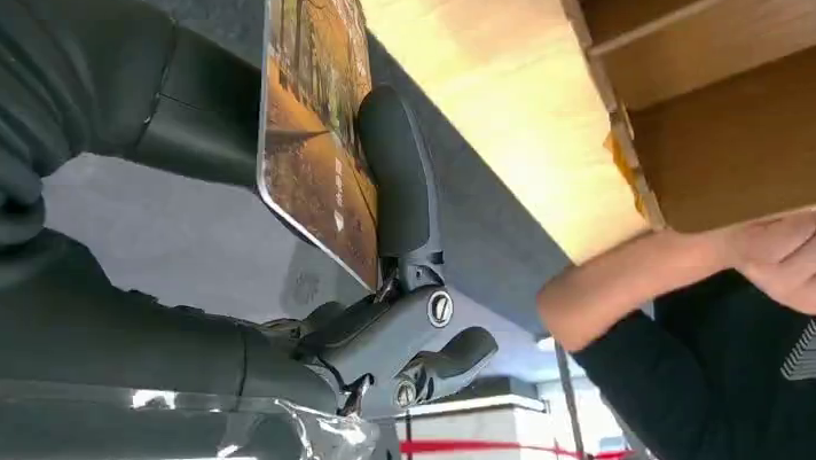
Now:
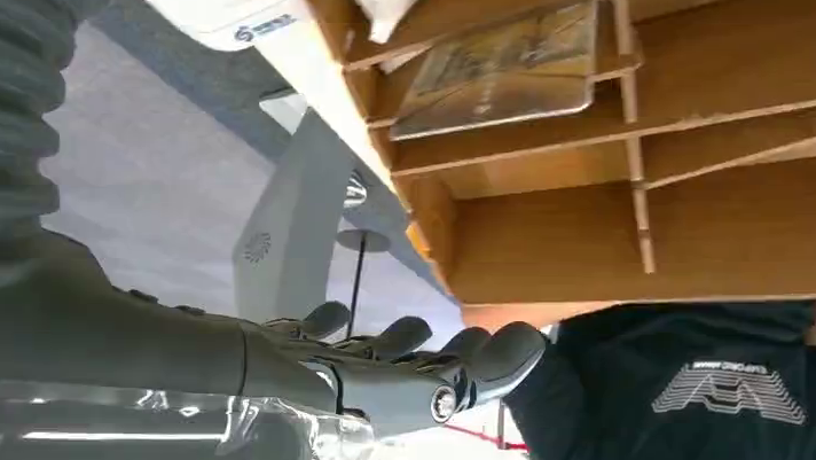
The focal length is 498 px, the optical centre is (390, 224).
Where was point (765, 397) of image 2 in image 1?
out of view
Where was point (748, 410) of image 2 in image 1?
out of view
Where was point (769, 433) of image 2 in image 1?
out of view
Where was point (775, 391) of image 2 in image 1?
out of view
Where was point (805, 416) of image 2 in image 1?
out of view
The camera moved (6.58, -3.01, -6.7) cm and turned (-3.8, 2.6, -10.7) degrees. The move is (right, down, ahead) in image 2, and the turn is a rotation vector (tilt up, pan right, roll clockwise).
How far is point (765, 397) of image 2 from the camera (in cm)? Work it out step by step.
Match in image 1: out of view, so can't triangulate
Estimated depth ≈ 75.5 cm
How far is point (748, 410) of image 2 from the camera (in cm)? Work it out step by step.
Match in image 1: out of view, so can't triangulate
Estimated depth ≈ 75.4 cm
